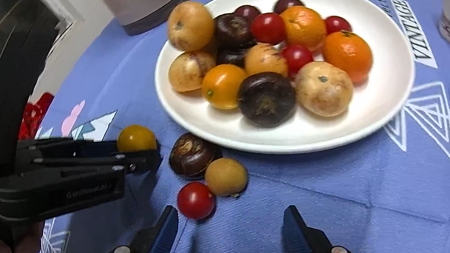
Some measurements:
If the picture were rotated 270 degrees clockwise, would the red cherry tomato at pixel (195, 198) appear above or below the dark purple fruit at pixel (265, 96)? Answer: below
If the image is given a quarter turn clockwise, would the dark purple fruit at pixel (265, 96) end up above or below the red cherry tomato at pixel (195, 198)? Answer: below
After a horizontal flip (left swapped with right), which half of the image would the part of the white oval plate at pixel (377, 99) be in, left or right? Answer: left
